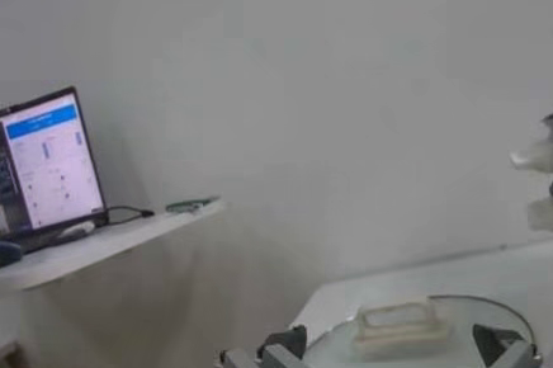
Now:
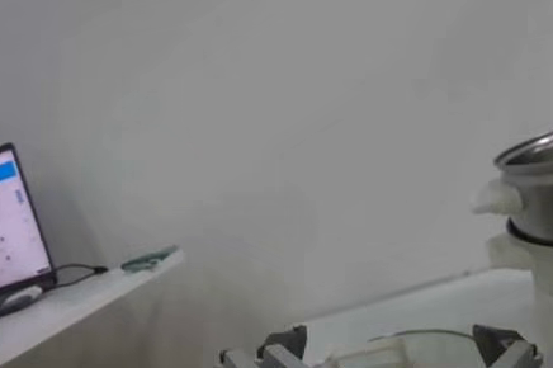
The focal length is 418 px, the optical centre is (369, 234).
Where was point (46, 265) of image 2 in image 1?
[99, 205]
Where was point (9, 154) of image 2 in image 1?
[71, 97]
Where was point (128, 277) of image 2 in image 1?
[171, 218]
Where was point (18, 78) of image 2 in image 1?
[82, 23]
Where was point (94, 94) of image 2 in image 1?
[149, 42]
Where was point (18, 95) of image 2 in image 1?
[81, 41]
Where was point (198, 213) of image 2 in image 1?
[241, 165]
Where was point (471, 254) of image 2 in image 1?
[510, 225]
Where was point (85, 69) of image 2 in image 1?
[142, 16]
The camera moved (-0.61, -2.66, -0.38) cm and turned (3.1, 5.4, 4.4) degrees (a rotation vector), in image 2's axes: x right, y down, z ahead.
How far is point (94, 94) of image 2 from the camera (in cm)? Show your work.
Same point in image 1: (149, 42)
Lens distortion: small
Without the rotation = (149, 42) rotated by (-3.1, -5.4, -4.4) degrees = (88, 78)
Shift in y = 78 - 94 = -16 px
Pixels from centre = 78 - 234 = -156 px
Depth = (focal length · move down - pixels from centre · move ahead) / shift = (418 · (-2.66) - (-156) · (-0.38)) / (-16) = (-1111.88 - 59.28) / (-16) = -1171.16 / (-16) = 73.2 cm
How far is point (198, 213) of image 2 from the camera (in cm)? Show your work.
Same point in image 1: (241, 165)
Lens distortion: small
Without the rotation = (241, 165) rotated by (-3.1, -5.4, -4.4) degrees = (193, 198)
Shift in y = 198 - 213 = -15 px
Pixels from centre = 198 - 234 = -36 px
Depth = (focal length · move down - pixels from centre · move ahead) / shift = (418 · (-2.66) - (-36) · (-0.38)) / (-15) = (-1111.88 - 13.68) / (-15) = -1125.56 / (-15) = 75.0 cm
